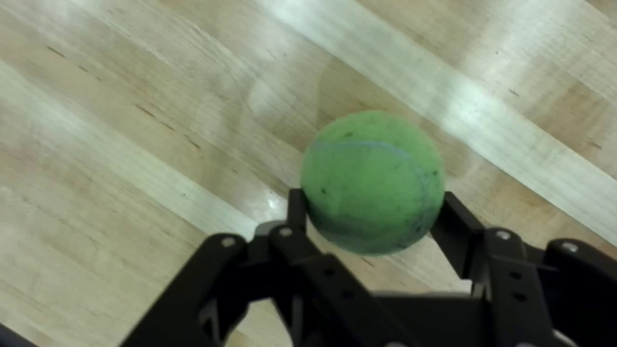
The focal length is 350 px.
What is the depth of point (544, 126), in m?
0.18
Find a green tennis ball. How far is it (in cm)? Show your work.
Location: (371, 181)
Edge pixels: (355, 113), (393, 252)
Size in pixels = √((393 - 355)² + (252 - 113)²) = 144 px
Actual size ≈ 6.1 cm
Depth = focal length × actual size / size in pixels = 350 × 6.1 / 144 = 14.8 cm
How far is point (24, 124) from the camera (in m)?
0.22
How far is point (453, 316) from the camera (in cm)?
8.7
